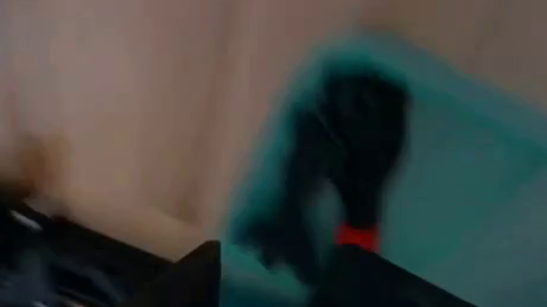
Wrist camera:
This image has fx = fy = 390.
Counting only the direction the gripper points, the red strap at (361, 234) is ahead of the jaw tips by 10.0 cm.
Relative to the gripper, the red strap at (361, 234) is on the right.
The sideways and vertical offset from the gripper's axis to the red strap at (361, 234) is 5.2 cm to the right and 3.9 cm down.
